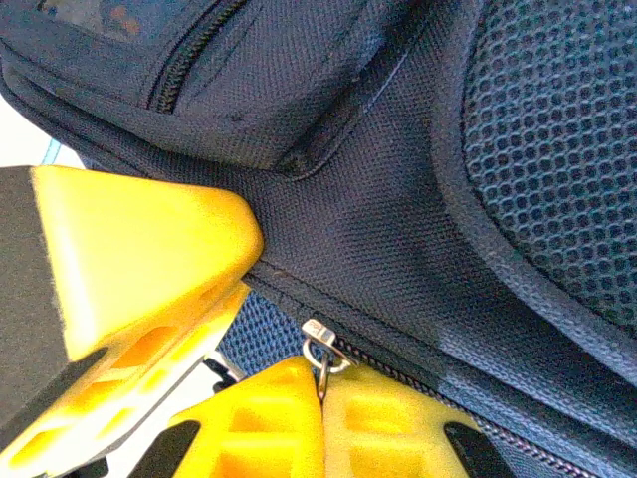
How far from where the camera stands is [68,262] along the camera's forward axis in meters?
0.063

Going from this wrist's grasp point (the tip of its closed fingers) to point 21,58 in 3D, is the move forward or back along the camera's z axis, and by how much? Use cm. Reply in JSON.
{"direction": "forward", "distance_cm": 3.7}

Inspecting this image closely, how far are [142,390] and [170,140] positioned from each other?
0.200 feet

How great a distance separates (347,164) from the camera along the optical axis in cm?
9.1

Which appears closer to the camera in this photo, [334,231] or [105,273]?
[105,273]

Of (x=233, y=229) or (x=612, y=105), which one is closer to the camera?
(x=612, y=105)

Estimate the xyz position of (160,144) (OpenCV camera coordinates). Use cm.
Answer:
(-4.1, -2.5, 10.3)

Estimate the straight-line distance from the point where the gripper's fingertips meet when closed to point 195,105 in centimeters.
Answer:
7.6

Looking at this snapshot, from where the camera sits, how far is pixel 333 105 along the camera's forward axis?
0.299 ft

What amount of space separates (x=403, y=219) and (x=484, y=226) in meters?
0.020

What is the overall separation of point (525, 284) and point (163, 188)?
2.75 inches

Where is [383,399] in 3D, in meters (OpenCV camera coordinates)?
(0.012, 0.029, 0.071)

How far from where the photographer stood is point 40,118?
0.130 metres

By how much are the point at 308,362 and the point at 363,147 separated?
50mm

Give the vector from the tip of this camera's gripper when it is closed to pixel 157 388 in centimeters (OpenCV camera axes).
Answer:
(-4.1, 0.4, 0.3)

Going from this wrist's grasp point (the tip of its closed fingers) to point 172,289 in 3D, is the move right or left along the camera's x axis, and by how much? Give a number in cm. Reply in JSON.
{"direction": "left", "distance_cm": 2.7}

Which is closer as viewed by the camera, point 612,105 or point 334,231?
point 612,105

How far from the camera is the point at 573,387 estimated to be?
0.072m

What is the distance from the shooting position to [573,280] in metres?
0.063

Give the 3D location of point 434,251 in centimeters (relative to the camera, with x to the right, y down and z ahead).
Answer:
(2.5, 0.3, 8.2)

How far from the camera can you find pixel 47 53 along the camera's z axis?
0.422 ft

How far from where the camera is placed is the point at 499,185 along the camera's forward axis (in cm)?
6.8

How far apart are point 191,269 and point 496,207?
5.7 centimetres

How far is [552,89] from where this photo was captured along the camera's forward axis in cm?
6.6

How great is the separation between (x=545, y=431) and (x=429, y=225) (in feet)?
0.148
